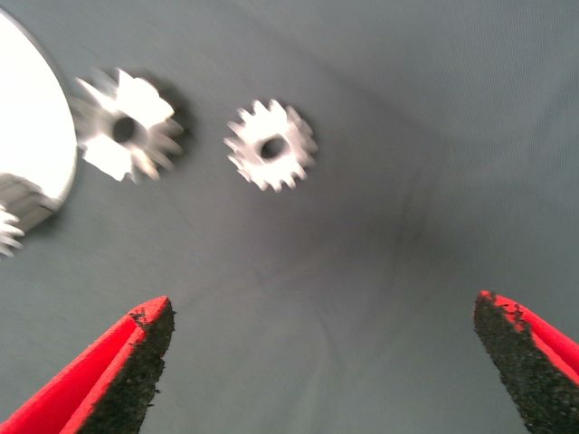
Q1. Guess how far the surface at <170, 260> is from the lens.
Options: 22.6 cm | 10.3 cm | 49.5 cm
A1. 22.6 cm

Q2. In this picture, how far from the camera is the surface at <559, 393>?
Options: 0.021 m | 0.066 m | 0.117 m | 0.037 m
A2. 0.066 m

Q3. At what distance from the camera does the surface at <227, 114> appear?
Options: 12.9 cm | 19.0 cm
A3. 19.0 cm

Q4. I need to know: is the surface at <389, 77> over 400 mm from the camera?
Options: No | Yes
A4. No

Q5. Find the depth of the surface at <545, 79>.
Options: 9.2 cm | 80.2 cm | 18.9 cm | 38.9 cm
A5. 18.9 cm

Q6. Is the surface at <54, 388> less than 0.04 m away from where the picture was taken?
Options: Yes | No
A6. No

